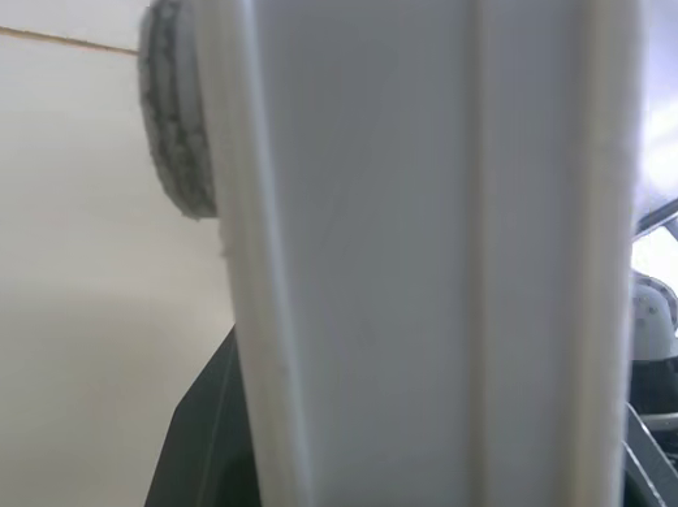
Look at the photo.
Q: Find the distance between the surface at (604, 83) and the surface at (532, 86). Measure in cm.
A: Close to 0.7cm.
Q: Roughly how far is the surface at (233, 399) from the surface at (176, 429) in the actual scene in cm?
A: Looks like 0.8cm.
Q: Find the distance between the surface at (176, 429) and the camera. Measure in cm.
A: About 6.4cm.
Q: Estimate the distance from the camera to the surface at (185, 182). Measure in cm.
A: About 6.1cm from the camera.
Q: how far away is the surface at (604, 83) from the camera in this shot
Measure in cm.
A: That's 5.1cm.
Q: What's the range from the camera to the surface at (532, 86) in cm?
A: 5.1cm or so.
